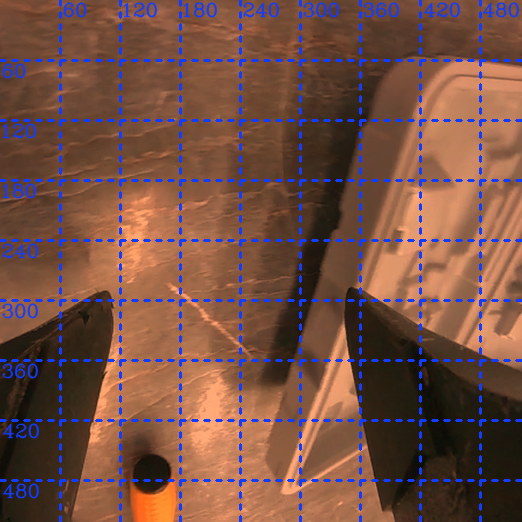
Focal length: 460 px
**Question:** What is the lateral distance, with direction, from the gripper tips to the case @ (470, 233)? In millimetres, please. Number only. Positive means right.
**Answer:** 115

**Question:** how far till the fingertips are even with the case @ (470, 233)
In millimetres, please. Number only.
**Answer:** 61

